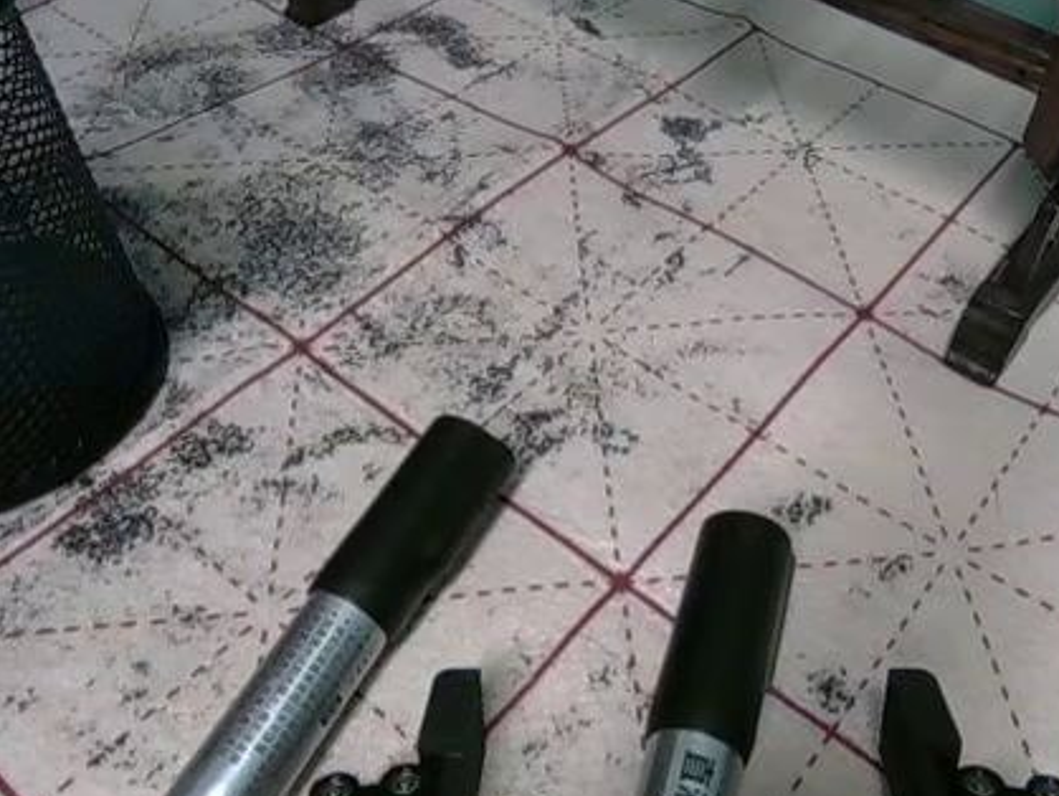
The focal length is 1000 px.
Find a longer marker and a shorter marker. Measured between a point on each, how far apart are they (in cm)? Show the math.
Longer marker: pixel (317, 693), depth ≈ 17.3 cm
Shorter marker: pixel (708, 703), depth ≈ 17.0 cm
Difference in the image plane ≈ 6.8 cm
Depth difference = 17.3 - 17.0 = 0.3 cm
Straight-line distance = √(difference in the image plane² + depth difference²) = √(6.8² + 0.3²) = 6.8 cm
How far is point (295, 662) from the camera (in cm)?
17.4
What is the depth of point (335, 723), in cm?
18.2
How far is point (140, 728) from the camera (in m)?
0.18
